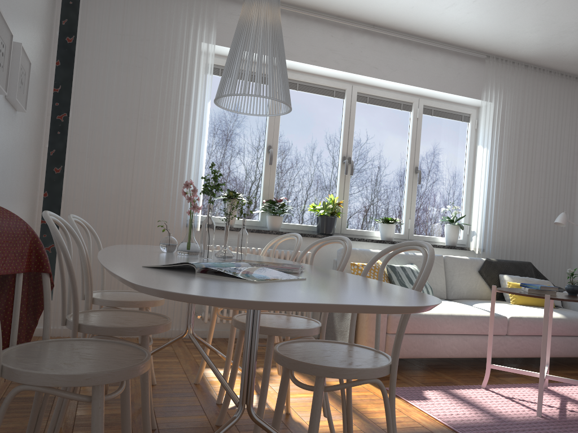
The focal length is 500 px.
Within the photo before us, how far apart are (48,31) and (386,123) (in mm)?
3086

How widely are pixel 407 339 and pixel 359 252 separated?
99cm

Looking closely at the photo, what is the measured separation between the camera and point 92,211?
380cm

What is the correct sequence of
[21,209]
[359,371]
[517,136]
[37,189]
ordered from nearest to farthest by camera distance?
[359,371]
[21,209]
[37,189]
[517,136]

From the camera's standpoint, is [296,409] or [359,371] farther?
[296,409]

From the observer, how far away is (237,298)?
3.08 feet

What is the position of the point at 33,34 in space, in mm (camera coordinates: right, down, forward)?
(-1492, -1112, 2918)

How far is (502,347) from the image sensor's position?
12.4ft

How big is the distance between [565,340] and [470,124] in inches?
95.5

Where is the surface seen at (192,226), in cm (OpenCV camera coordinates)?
(-44, 1, 229)

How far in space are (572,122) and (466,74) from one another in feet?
4.52

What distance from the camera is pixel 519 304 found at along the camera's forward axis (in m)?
4.33

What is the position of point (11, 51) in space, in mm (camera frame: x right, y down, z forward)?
(-1215, -762, 2187)

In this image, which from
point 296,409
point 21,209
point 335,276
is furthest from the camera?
point 21,209

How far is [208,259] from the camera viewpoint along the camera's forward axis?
212 cm

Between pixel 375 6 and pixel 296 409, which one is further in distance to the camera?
pixel 375 6

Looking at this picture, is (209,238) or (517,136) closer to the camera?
(209,238)

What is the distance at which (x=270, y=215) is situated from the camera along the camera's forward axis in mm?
4402

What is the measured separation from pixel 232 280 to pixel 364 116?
3.97m

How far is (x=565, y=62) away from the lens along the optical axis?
5118mm

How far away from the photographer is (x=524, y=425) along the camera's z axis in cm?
261

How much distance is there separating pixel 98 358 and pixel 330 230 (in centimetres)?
330

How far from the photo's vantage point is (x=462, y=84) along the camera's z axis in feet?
16.5
